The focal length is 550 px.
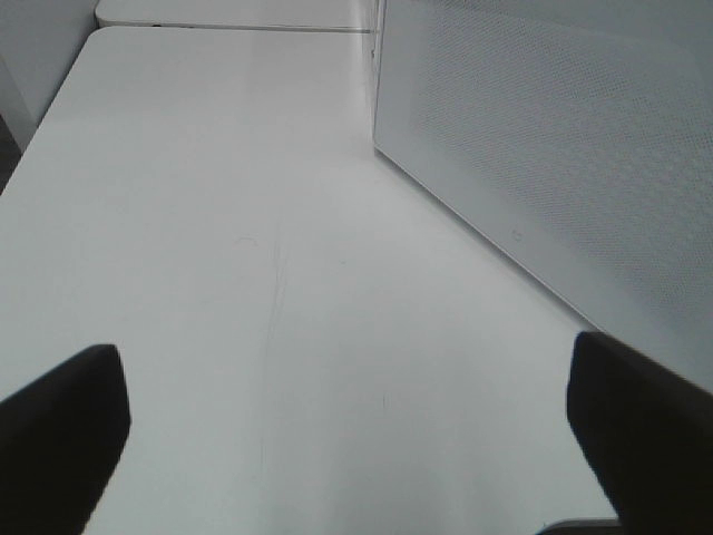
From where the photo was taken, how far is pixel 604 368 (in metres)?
0.107

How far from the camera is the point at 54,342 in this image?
15.63 inches

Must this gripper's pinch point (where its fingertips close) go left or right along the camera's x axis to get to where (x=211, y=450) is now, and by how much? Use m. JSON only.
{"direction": "left", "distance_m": 0.090}

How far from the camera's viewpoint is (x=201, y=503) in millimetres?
329

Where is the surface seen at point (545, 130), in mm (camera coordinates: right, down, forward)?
(126, -74, 364)

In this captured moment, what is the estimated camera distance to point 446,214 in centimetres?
49.1

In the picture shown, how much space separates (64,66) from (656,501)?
0.690 meters

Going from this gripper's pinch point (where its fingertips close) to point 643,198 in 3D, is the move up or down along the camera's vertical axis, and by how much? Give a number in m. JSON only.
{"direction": "up", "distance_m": 0.058}

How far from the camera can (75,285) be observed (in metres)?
0.430

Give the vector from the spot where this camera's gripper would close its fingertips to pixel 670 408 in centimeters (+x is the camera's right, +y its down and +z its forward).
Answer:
(5.1, -0.5, -3.2)

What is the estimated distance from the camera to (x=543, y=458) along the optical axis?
352 millimetres

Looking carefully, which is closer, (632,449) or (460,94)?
(632,449)

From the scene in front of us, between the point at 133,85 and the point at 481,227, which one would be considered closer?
the point at 481,227

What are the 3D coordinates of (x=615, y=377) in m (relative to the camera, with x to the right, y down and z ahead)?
(0.049, 0.025, 0.104)

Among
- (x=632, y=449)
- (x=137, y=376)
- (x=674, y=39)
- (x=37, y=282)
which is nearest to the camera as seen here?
(x=632, y=449)

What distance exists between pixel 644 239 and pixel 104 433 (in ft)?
1.061

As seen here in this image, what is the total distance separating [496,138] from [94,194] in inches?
13.86

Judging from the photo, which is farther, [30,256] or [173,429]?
[30,256]

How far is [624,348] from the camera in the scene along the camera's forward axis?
11.0 cm

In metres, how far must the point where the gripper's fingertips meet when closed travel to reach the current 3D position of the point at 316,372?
0.273

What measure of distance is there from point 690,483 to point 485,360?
0.319m

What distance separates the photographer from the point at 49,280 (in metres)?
0.433

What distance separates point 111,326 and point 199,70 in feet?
1.116

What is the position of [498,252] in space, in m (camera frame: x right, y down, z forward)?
(0.121, 0.008, 0.464)

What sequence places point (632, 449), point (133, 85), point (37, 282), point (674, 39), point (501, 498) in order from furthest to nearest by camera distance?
point (133, 85) > point (37, 282) > point (501, 498) > point (674, 39) > point (632, 449)

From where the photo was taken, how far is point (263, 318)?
415mm

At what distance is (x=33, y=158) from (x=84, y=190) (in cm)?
7.3
